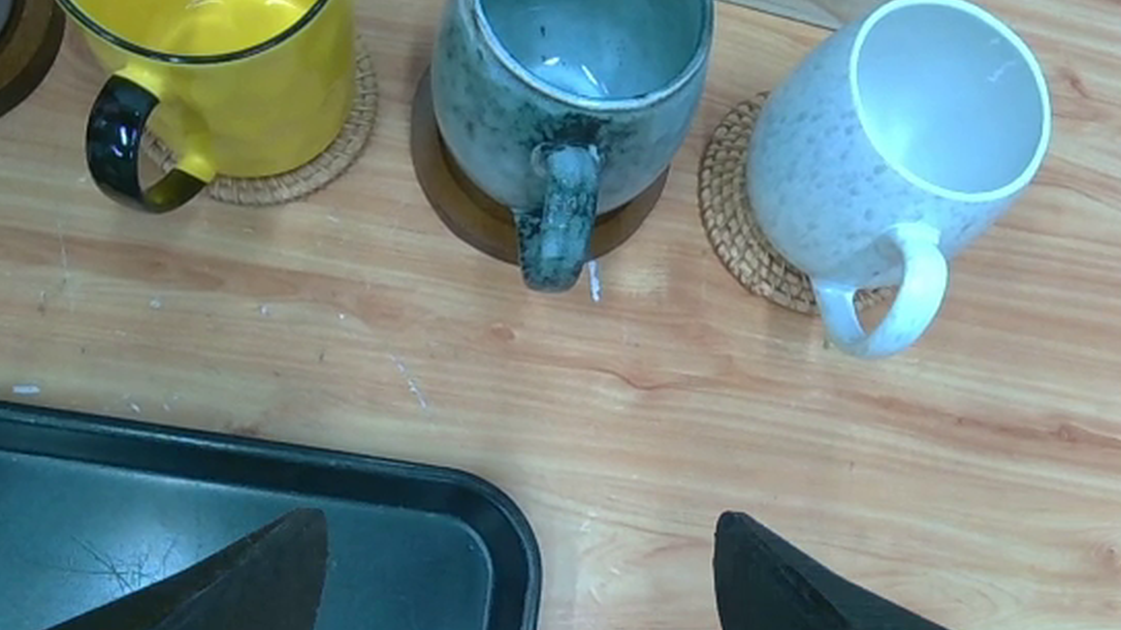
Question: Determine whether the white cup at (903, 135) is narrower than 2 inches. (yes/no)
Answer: No

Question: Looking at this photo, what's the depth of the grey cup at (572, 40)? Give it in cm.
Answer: 32.3 centimetres

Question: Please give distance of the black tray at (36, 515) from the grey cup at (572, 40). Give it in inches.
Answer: 10.7 inches

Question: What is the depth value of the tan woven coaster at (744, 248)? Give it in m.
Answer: 0.346 metres

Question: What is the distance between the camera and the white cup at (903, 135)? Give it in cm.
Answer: 32.7 centimetres

